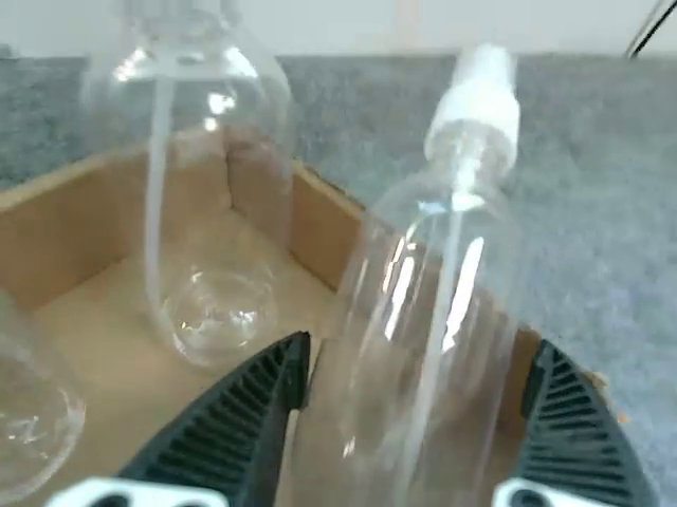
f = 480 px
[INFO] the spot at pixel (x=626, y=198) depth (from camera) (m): 0.234
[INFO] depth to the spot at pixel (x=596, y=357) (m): 0.171
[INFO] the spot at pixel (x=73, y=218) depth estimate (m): 0.145
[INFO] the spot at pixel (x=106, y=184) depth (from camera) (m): 0.149
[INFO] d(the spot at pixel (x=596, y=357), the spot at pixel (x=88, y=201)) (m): 0.177
